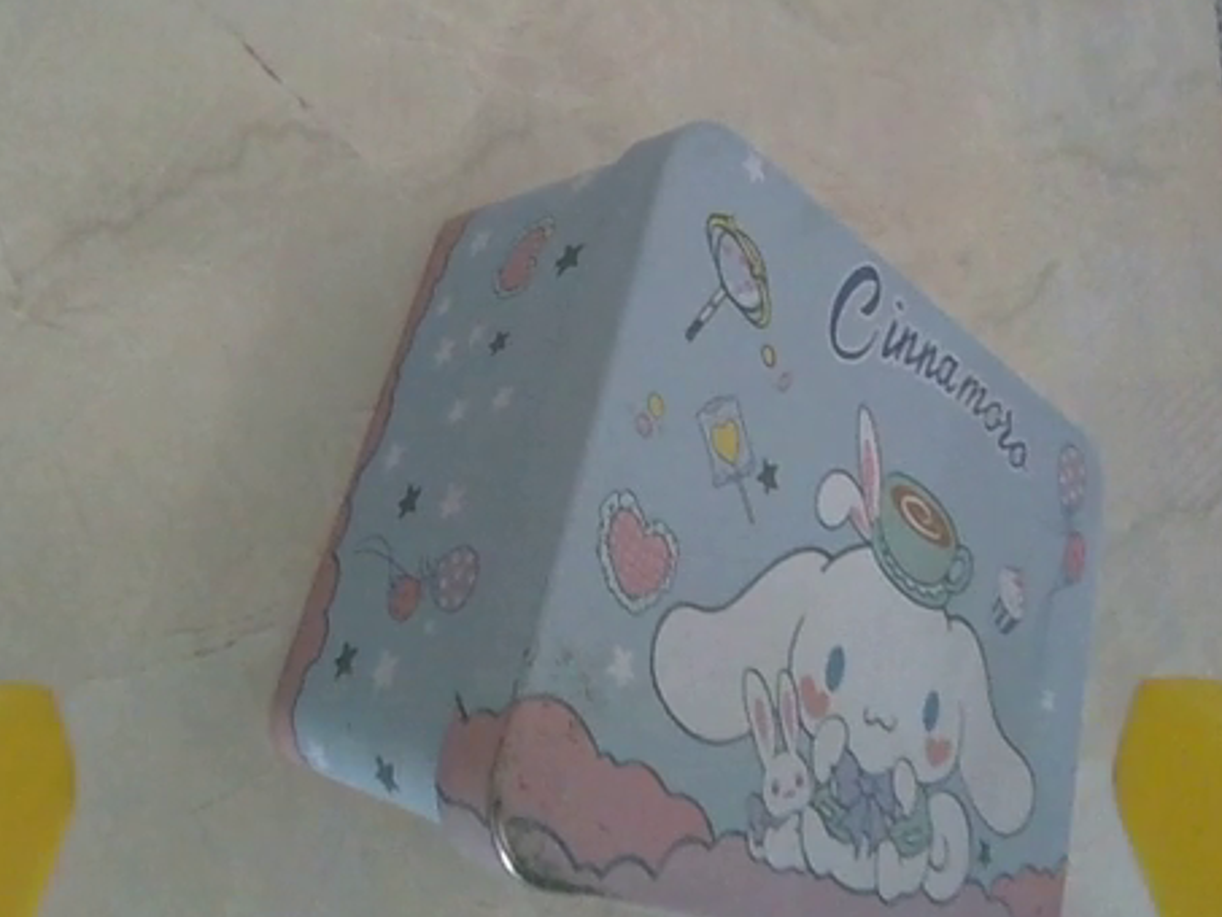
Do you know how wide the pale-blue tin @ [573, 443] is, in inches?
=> 5.0 inches or so.
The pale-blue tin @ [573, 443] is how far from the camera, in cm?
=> About 16.5 centimeters.
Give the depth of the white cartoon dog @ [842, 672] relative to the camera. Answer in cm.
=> The camera is 19.9 centimeters from the white cartoon dog @ [842, 672].
